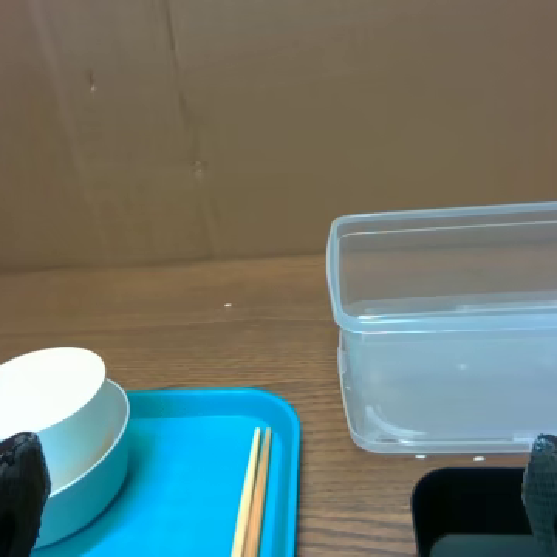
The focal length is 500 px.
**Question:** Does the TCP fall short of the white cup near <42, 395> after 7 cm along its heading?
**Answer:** Yes.

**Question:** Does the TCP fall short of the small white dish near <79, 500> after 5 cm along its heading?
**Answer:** Yes.

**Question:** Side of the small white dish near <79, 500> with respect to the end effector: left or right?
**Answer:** Left.

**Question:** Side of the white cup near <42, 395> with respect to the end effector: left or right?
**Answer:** Left.

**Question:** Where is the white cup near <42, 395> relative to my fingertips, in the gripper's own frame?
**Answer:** Left: 13.9 cm, then down: 11.0 cm, then forward: 16.0 cm.

